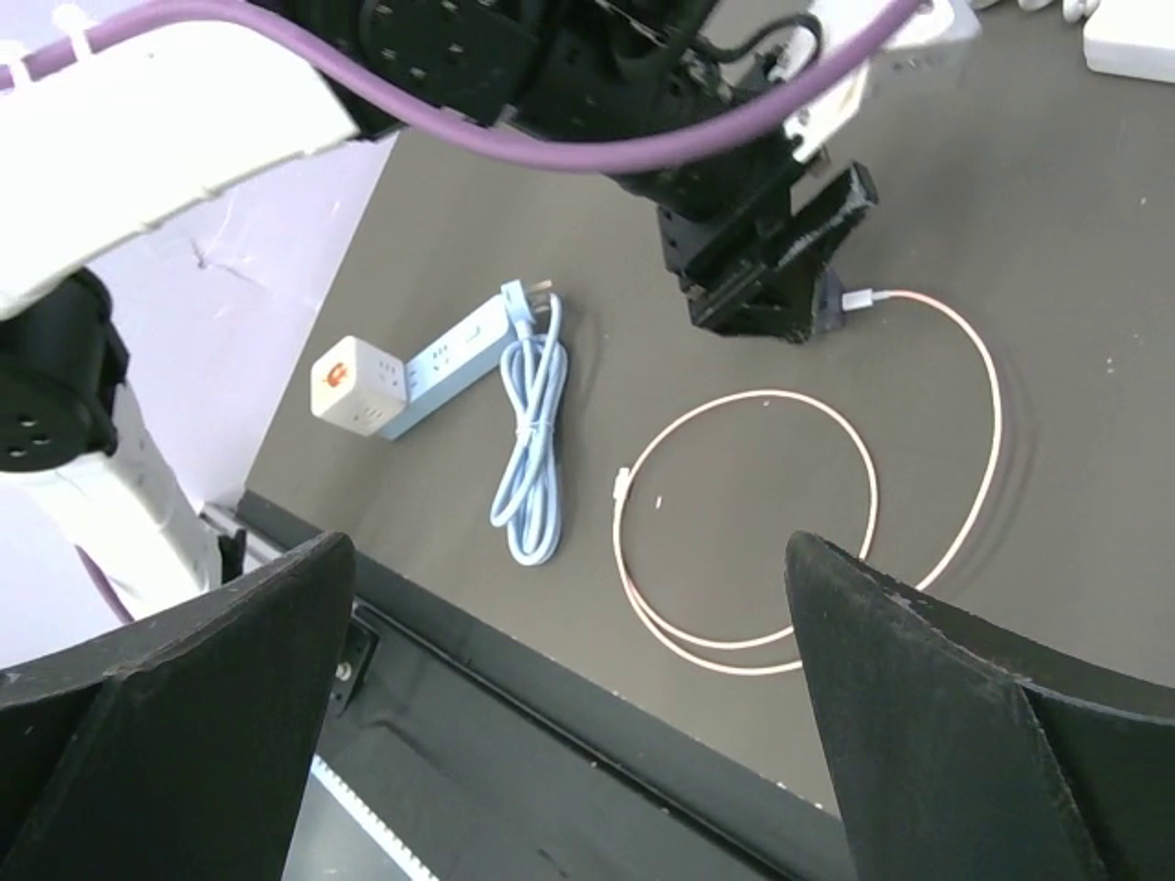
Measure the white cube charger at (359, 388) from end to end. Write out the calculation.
Actual size ≈ 8.4 cm
Edge pixels: (313, 365), (403, 410)
Apparent size = √((403 − 313)² + (410 − 365)²) = 101 px
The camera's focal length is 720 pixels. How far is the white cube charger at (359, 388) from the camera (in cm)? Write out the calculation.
Distance = focal length × actual size / apparent size = 720 × 8.4 / 101 = 59.9 cm
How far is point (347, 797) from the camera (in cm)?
52.8
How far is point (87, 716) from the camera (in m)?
0.068
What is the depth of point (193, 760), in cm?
8.7
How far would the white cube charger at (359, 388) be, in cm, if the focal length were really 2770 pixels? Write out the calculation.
Distance = focal length × actual size / apparent size = 2770 × 8.4 / 101 = 230.4 cm
